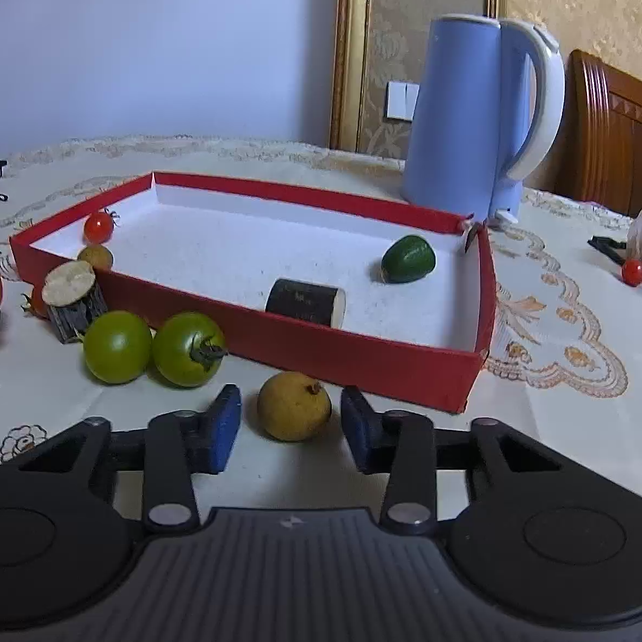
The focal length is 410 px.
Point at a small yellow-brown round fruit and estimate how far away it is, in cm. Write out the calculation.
Location: (294, 406)
Edges: (256, 406), (331, 406)
Size in the image = 331 - 256 = 75 px
Physical size ≈ 2.9 cm
Depth = focal length * physical size / size in the image = 410 * 2.9 / 75 = 15.9 cm
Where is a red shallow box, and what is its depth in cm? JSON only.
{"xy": [350, 349], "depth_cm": 17.2}
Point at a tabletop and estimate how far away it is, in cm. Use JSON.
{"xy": [567, 425], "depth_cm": 16.3}
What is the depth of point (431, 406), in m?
0.175
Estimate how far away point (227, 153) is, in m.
0.610
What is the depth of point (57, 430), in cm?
15.2
